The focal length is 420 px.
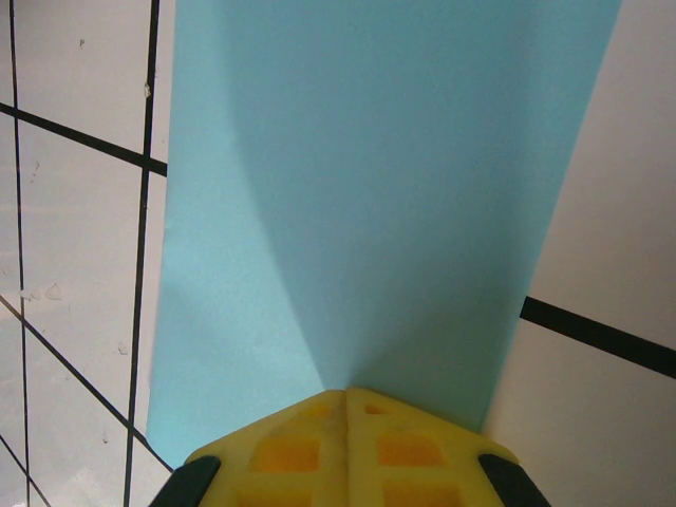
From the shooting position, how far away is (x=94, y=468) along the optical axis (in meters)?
0.182

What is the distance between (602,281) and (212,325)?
96mm

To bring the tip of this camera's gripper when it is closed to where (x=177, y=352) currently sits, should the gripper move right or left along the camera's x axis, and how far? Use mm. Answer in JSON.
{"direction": "left", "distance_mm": 53}

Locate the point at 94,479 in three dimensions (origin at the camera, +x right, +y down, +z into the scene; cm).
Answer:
(-10.8, 9.8, 18.4)

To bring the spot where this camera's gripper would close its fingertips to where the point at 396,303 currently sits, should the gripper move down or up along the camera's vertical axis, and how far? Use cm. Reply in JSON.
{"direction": "up", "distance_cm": 2.5}

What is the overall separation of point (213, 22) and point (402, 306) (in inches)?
3.25

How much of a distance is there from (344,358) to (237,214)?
0.149 feet

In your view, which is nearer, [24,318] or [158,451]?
[158,451]

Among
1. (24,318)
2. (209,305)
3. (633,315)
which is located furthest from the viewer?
(24,318)

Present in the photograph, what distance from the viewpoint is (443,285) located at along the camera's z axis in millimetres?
78

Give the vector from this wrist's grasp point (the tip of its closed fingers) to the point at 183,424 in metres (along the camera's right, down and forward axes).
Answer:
(-0.053, 0.020, 0.043)

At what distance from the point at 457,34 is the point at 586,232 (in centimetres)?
3.9

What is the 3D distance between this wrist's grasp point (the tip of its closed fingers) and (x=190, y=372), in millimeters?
60

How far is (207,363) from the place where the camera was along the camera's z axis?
0.404 feet

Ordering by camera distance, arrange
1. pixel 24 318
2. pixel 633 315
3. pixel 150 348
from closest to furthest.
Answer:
pixel 633 315
pixel 150 348
pixel 24 318

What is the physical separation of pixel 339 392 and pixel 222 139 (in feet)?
0.223

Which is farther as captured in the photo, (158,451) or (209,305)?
(158,451)

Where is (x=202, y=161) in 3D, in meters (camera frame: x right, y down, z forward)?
(-0.036, -0.026, 0.112)

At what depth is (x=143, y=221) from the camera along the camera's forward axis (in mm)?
132

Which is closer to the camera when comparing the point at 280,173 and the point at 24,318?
the point at 280,173

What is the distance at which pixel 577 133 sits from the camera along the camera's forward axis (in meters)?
0.062

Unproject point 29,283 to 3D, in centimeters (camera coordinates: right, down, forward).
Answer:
(-14.6, 1.2, 19.6)

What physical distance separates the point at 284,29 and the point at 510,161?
0.186 feet

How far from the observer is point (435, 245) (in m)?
0.077

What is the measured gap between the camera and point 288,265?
0.325 feet

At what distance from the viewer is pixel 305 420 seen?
7.6cm

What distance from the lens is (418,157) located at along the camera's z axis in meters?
0.077
